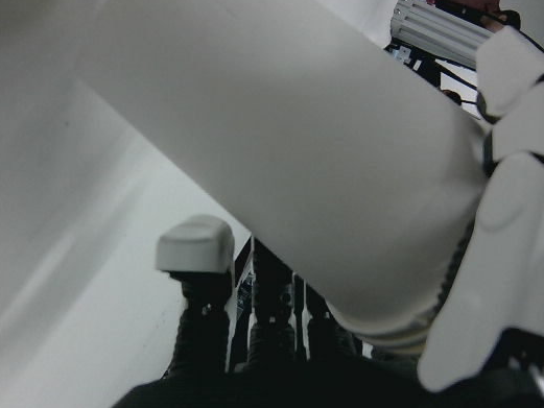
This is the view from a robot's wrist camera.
cup wall position in the image = 257,147
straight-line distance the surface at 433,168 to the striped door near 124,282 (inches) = not in view
